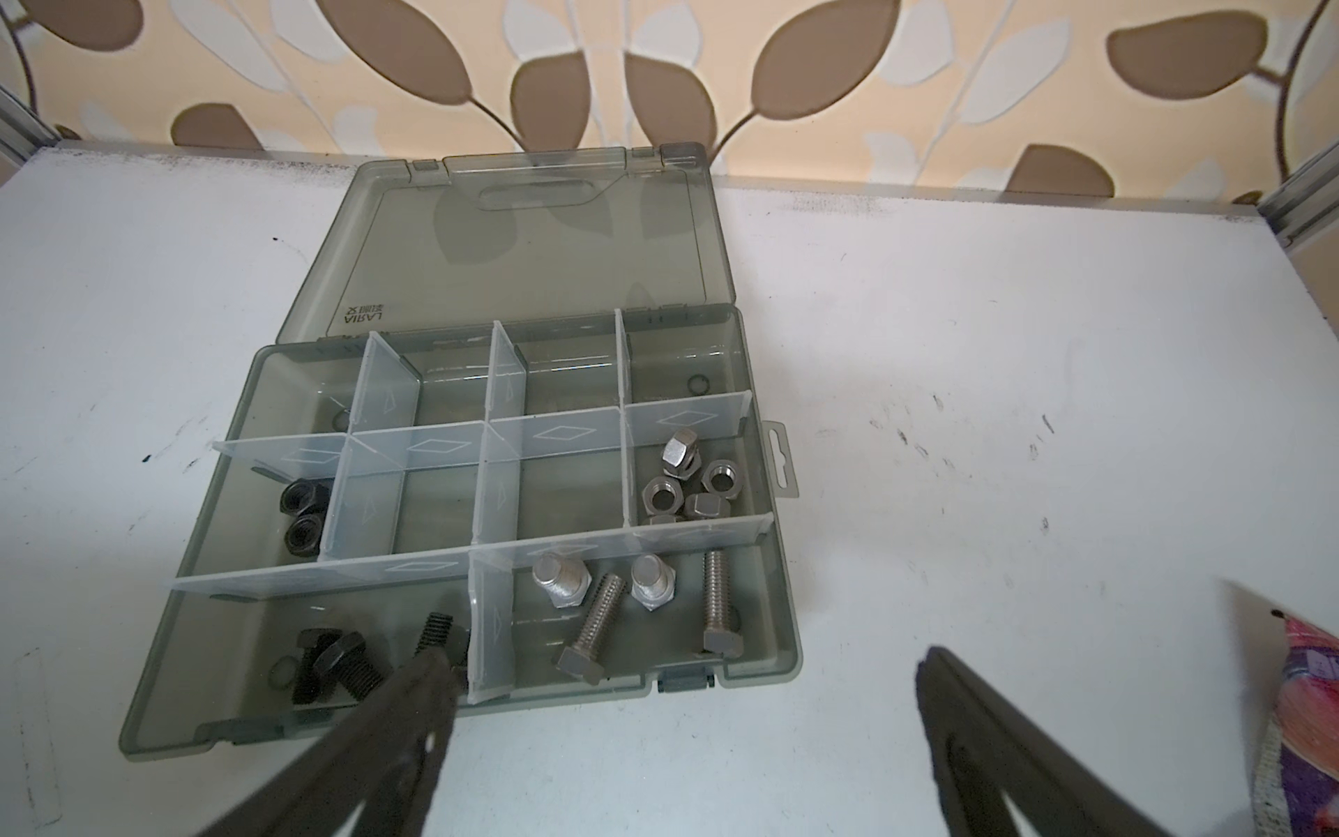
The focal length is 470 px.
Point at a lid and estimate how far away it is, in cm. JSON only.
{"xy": [555, 234], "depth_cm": 39.3}
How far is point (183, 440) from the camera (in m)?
0.315
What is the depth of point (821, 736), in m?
0.238
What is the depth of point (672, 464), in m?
0.269
